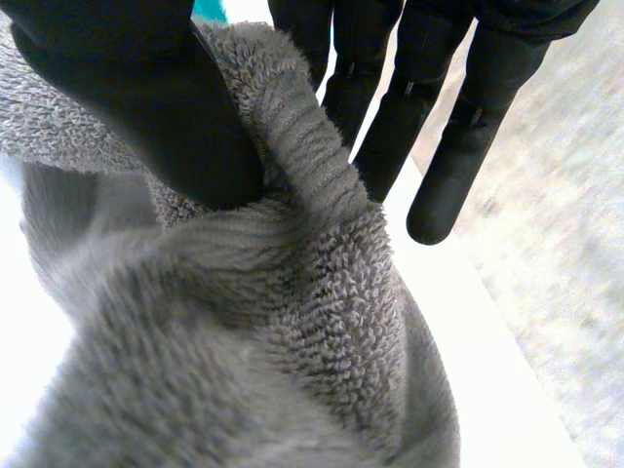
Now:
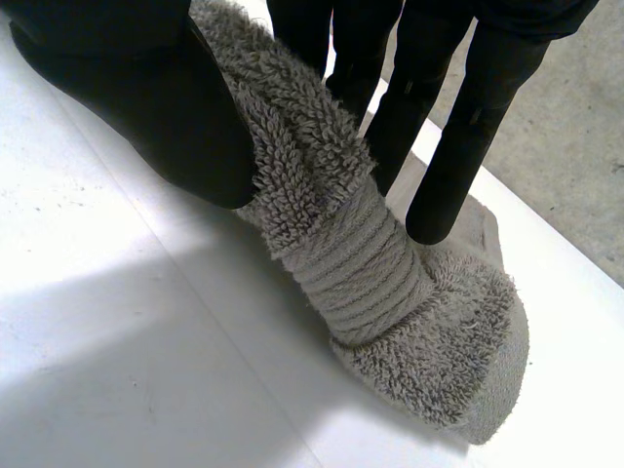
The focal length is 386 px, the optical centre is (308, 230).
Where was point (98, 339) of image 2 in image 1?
out of view
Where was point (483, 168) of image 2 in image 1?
[472, 275]
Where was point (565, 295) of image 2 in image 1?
[481, 439]
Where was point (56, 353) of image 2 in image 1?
out of view
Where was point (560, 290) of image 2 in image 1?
[478, 432]
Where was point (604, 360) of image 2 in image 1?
out of view
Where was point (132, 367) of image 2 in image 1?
out of view
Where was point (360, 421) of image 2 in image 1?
out of view
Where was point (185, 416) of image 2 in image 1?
out of view
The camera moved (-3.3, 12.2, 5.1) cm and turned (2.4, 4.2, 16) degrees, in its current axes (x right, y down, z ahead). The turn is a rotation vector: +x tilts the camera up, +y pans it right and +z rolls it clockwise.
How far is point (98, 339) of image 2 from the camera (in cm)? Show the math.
Same point in image 1: out of view, so can't triangulate
Estimated depth ~ 11.2 cm
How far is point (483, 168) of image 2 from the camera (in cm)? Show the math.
Same point in image 1: (472, 275)
Lens distortion: small
Without the rotation = (472, 275) rotated by (-2.4, -4.2, -16) degrees = (448, 248)
Shift in y = 248 - 168 = 80 px
Pixels from centre = 248 - 230 = 18 px
Depth = (focal length * move down - pixels from centre * move ahead) / shift = (386 * 12.2 - 18 * 5.1) / 80 = (4709.2 - 91.8) / 80 = 4617.4 / 80 = 57.7 cm
